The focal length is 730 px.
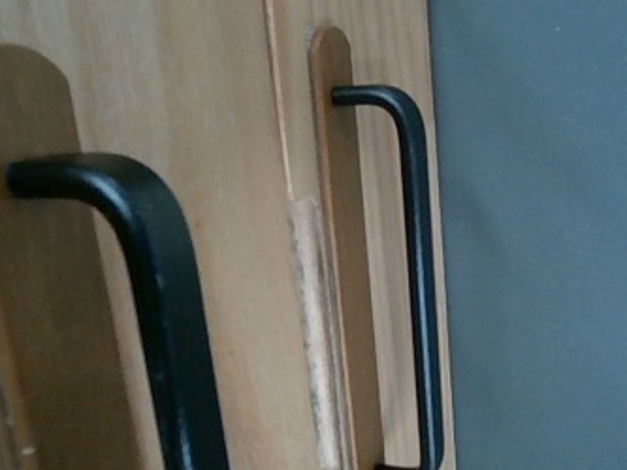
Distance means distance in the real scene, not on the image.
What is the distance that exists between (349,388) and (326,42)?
0.440ft

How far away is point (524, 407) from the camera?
16.18 inches

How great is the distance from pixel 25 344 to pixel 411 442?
0.234 metres

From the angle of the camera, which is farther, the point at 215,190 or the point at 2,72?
the point at 215,190

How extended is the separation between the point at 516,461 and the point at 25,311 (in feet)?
1.150

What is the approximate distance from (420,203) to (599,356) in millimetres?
180

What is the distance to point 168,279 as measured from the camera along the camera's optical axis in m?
0.135

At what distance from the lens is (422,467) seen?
11.52 inches

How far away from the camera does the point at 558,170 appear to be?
0.368m

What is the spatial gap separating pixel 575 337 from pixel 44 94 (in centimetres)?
31.8

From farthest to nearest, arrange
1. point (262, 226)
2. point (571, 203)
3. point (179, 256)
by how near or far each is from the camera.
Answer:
point (571, 203), point (262, 226), point (179, 256)

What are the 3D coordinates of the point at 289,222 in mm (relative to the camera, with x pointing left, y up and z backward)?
(8, 4, -249)

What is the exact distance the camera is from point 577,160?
362 millimetres

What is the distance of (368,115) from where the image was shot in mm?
302

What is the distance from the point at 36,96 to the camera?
0.491 ft

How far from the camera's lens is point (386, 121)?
31.8cm

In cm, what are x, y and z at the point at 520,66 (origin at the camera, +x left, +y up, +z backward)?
(-10.6, 8.6, -36.4)

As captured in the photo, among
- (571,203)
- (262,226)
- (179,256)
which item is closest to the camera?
(179,256)

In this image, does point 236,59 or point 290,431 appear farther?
point 290,431

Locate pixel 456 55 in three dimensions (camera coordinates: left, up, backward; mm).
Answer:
(-76, 94, -378)

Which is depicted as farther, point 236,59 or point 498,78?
point 498,78

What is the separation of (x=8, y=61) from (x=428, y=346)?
186 millimetres

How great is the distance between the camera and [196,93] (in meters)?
0.202
